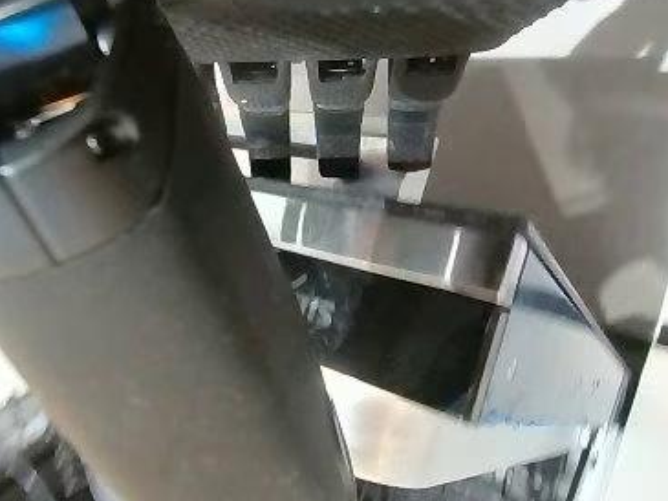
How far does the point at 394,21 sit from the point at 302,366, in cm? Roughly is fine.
5 centimeters
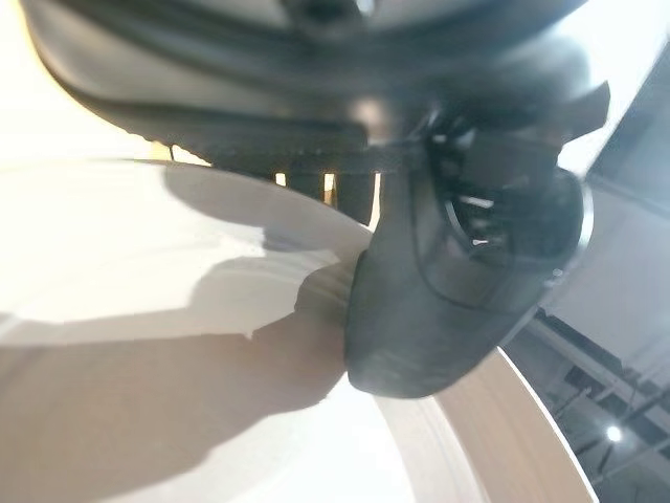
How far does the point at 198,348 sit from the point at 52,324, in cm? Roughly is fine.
3 centimeters
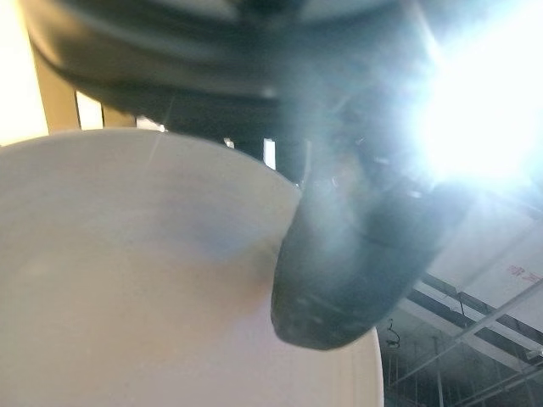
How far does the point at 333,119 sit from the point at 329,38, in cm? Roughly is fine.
2 centimeters
